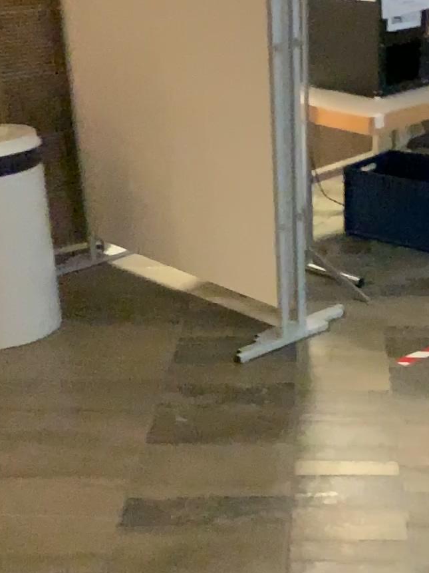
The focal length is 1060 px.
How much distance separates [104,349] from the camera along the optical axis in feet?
12.6

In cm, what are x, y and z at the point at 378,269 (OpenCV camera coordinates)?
(68, -7, 438)

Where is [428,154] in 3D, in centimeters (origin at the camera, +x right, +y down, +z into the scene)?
(99, -61, 484)

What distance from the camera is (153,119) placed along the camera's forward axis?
4.01 meters

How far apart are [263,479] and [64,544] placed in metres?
0.58

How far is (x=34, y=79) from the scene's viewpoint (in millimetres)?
4429

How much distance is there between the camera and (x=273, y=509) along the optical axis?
281cm

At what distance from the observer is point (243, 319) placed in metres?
3.99

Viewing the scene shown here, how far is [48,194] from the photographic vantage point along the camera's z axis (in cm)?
461

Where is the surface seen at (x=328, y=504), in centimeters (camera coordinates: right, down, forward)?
(31, 58, 282)

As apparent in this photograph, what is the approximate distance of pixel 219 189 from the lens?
381cm

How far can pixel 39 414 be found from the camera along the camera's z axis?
3.40m

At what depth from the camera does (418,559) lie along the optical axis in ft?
8.38
